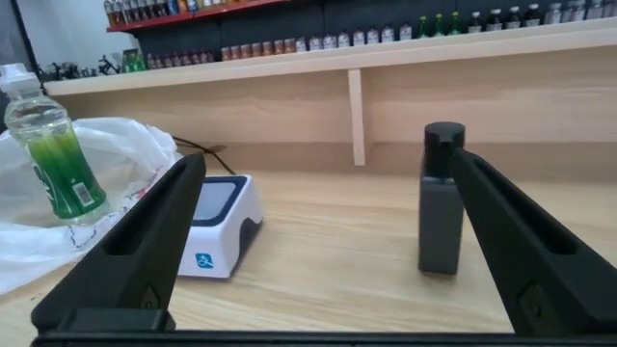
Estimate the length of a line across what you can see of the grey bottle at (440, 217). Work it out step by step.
Real size ~ 13.9 cm
Edge pixels: (440, 273), (442, 121)
Size in pixels = sqrt((442 - 440)**2 + (273 - 121)**2) = 152 px
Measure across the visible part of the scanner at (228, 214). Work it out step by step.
Real size ~ 12.3 cm
Edge pixels: (211, 276), (240, 175)
Size in pixels = sqrt((240 - 211)**2 + (276 - 175)**2) = 105 px
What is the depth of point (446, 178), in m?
0.25
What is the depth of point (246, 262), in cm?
35.4
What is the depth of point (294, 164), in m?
0.57
